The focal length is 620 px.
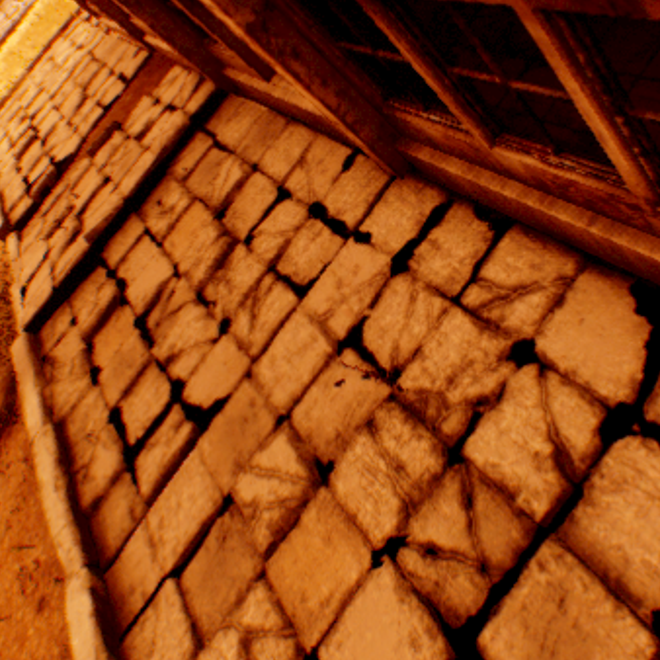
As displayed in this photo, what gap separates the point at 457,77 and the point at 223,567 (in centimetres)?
437

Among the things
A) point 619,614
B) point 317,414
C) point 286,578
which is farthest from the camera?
point 317,414

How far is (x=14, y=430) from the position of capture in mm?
10516

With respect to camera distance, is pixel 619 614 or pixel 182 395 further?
pixel 182 395

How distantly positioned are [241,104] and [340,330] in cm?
528

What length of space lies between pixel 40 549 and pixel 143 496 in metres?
2.61

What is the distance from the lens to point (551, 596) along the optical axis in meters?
3.72

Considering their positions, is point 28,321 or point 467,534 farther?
point 28,321

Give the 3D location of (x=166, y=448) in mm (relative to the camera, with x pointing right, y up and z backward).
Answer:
(-1603, -1120, -6892)

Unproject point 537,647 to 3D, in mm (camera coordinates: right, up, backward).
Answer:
(1171, -1707, -3683)

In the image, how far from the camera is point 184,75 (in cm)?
1176

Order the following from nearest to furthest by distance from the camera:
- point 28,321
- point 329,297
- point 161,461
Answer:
point 329,297 → point 161,461 → point 28,321

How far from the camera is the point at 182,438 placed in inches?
266

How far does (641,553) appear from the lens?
3538 millimetres

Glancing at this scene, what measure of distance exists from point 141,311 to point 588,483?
6.28 metres

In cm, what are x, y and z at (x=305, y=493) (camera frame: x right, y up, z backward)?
(-16, -124, -534)

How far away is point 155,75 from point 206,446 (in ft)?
31.8

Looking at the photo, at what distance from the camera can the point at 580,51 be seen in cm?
241

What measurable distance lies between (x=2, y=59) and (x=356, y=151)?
2283 centimetres

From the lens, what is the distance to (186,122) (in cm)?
999

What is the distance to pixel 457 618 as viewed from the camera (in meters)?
4.16

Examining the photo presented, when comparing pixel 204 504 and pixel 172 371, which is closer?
pixel 204 504

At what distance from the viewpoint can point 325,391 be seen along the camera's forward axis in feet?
18.7
